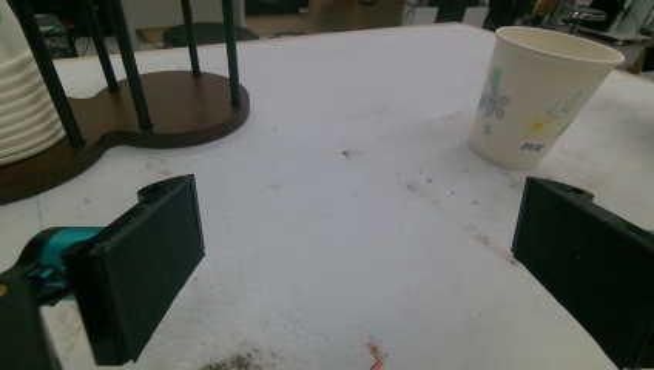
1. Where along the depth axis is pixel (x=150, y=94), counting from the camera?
Estimated at 247 mm.
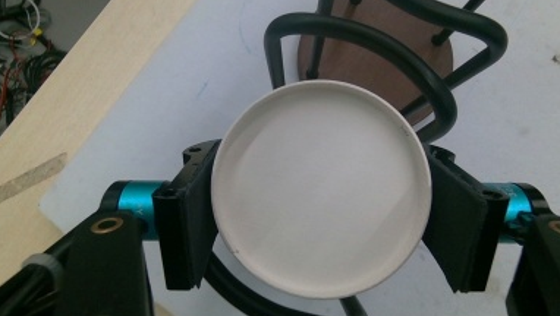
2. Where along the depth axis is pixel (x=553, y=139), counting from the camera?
Estimated at 215 mm.
